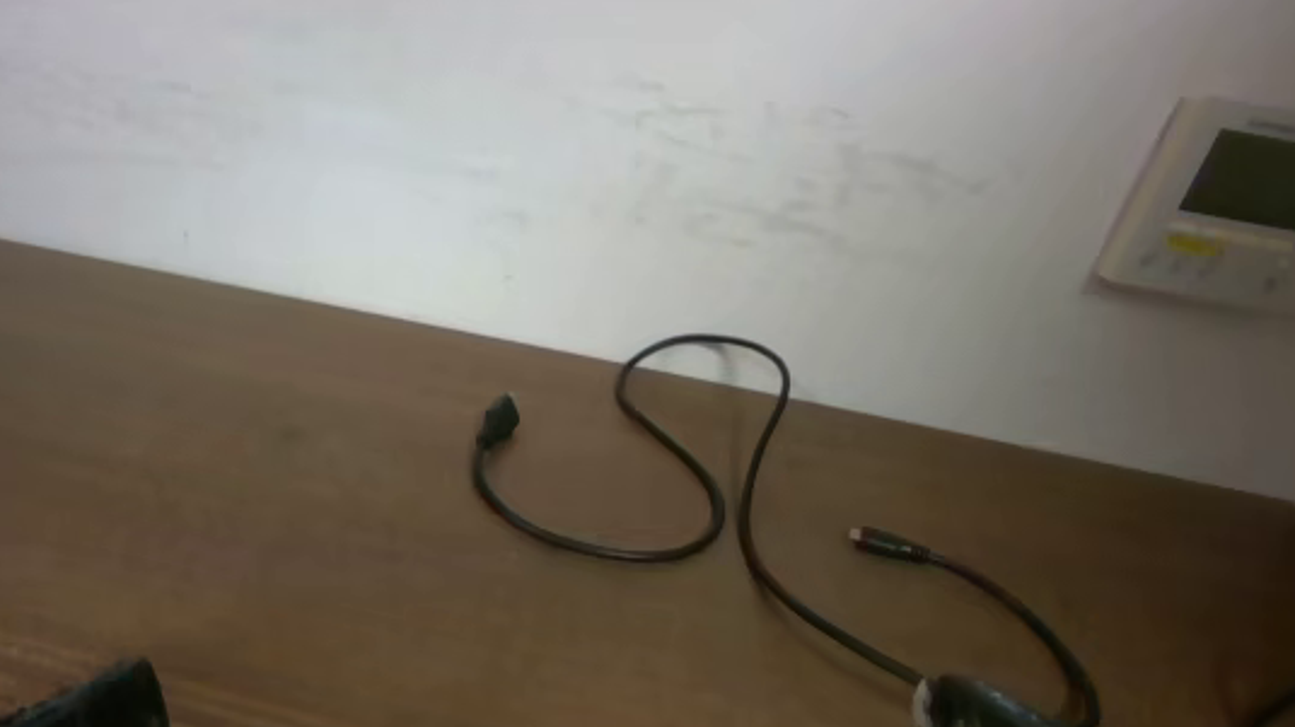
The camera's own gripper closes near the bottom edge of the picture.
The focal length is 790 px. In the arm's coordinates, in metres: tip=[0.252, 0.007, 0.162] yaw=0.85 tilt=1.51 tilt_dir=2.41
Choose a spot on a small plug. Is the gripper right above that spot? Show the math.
Small plug: pixel (501, 419)
Going straight down, the gripper lands: below the image
Offset right in the image ≈ -0.008 m
Offset up in the image ≈ 0.373 m
Image right, in the arm's axes = (cos(yaw), sin(yaw)) = (cos(0.85), sin(0.85)) = (0.660, 0.751)
Image up, in the arm's axes = (-sin(yaw), cos(yaw)) = (-0.751, 0.660)
Move = offset right × image right + offset up × image up = -0.008 × (0.660, 0.751) + 0.373 × (-0.751, 0.660) = (-0.285, 0.240) m
Goal = tip + move = (0.252, 0.007) + (-0.285, 0.240) = (-0.033, 0.247) m
Distance to move = √((-0.285)² + 0.240²) = 0.373 m
Lined up (within 0.02 m)? 0.373 ≥ 0.02, so no
